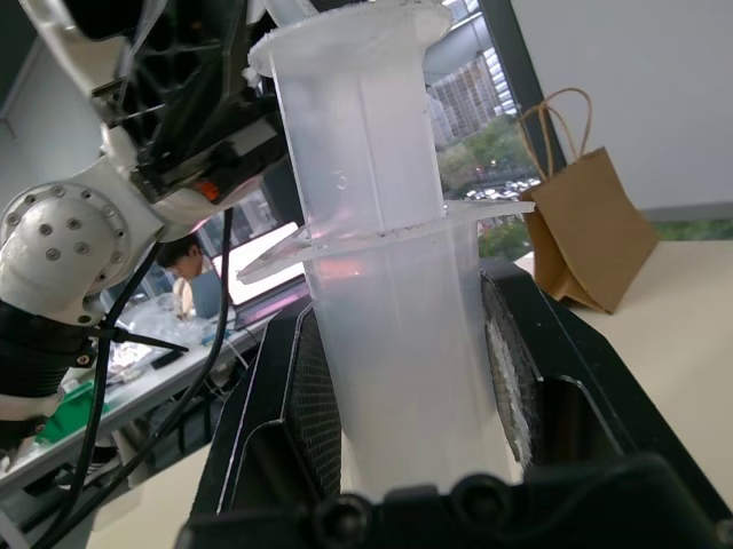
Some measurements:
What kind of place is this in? It looks like an indoor lab or office with pale tables and a window onto trees and buildings.
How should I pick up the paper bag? Lift it gently by its twisted handles so the paper sides don't get crushed.
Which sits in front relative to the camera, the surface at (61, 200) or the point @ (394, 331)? I'd say the point @ (394, 331).
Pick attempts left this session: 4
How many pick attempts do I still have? 4 attempts
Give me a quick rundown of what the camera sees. A black gripper has a translucent, syringe-like plastic tube with wide flanges between its jaws. A brown paper bag with twisted handles is on the pale table to the right, by a window. On the left there's a white robot arm with black cables, and behind it someone with dark hair near a lit screen.
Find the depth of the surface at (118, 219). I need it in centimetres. The camera is 20.5cm from the surface at (118, 219).
